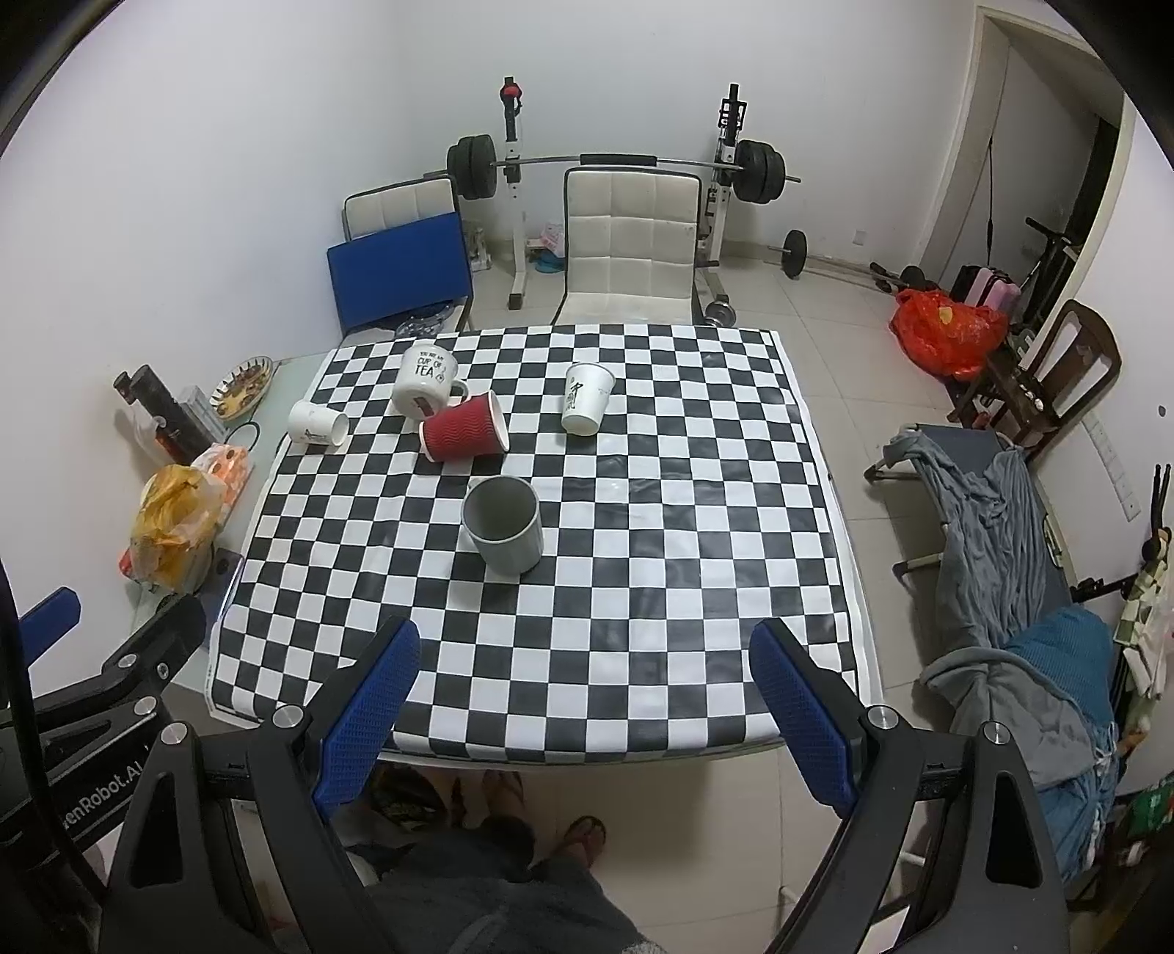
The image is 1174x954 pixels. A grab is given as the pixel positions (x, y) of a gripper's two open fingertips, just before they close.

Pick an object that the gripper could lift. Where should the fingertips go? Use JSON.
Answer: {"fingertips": [[477, 560], [548, 531]]}

